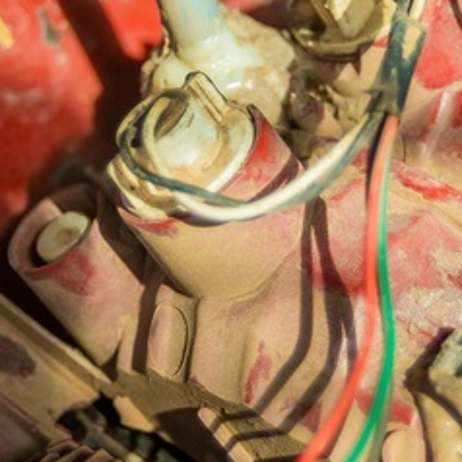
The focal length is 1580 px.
Order point (431,86) and the white wire at (294,187) by distance to the camera: which is closest? white wire at (294,187)
Roughly how far is point (127,0) from the white wire at (294,187) in the actual scene (m)? Number only. 0.161
What depth does the camera see point (459,387) at (m)? Number only. 0.334
camera to point (127,0) distance pls
Measure in m. Number only. 0.482
